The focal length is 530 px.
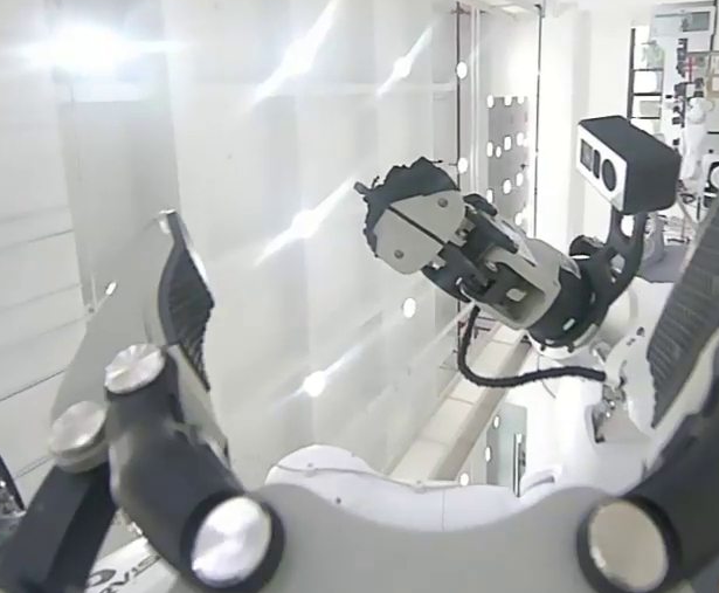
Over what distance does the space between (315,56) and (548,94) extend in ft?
11.347

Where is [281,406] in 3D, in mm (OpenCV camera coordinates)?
(-770, 1072, 6171)

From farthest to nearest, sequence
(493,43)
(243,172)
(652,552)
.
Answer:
1. (493,43)
2. (243,172)
3. (652,552)

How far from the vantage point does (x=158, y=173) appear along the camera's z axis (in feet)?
16.734

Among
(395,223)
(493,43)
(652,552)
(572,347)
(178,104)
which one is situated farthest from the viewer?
(493,43)

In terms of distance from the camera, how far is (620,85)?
632.2cm

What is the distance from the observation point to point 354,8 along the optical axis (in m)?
5.849

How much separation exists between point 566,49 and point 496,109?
1325mm

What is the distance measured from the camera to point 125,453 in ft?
0.256

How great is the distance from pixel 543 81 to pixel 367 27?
2684 mm

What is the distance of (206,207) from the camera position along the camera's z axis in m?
5.284

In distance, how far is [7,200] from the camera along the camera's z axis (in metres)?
4.499

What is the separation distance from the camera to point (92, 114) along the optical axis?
4.623m

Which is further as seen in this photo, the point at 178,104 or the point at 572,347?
the point at 178,104

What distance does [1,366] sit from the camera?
17.101 ft

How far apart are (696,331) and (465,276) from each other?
0.203 meters

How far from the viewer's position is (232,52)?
4992mm

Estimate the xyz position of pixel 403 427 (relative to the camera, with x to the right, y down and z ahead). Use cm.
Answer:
(66.9, 165.2, 757.9)

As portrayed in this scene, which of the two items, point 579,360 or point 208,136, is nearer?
point 579,360

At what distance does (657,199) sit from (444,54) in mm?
7793

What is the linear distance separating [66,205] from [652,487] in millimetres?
5418

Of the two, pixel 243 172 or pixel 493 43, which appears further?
pixel 493 43

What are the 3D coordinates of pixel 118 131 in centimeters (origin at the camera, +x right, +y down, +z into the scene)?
(-212.8, -151.9, 480.6)
